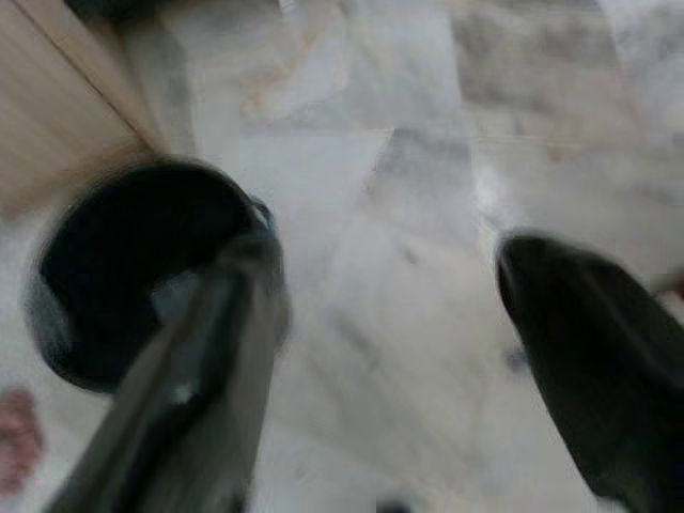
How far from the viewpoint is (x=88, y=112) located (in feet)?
2.420

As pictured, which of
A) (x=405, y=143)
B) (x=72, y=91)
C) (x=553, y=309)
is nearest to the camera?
(x=553, y=309)

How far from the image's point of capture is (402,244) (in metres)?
0.768

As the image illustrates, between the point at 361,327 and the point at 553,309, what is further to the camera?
the point at 361,327

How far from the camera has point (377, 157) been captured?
0.836m

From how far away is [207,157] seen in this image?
34.80 inches

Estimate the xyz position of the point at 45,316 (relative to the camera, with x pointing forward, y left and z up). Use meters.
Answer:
(0.499, 0.335, -0.075)

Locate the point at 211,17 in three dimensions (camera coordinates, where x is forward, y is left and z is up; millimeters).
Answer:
(1003, 292, 540)

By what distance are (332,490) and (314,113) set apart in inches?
26.82

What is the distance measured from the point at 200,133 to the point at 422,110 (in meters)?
0.457

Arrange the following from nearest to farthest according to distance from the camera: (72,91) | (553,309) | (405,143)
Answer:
(553,309) < (72,91) < (405,143)

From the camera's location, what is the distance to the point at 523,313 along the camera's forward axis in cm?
8.9

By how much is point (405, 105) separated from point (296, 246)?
0.360m

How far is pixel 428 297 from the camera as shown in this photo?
0.729m

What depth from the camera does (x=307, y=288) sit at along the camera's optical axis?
2.499 feet

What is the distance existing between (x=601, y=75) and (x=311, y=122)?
22.83 inches

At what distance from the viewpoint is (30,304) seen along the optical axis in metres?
0.481

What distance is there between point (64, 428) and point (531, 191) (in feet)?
3.017

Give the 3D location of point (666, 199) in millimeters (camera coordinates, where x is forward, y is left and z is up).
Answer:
(785, -600, 95)

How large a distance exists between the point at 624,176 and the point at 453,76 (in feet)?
1.232

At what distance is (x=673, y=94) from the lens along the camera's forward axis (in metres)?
0.827

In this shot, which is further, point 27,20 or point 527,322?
point 27,20

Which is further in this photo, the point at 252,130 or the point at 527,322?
the point at 252,130
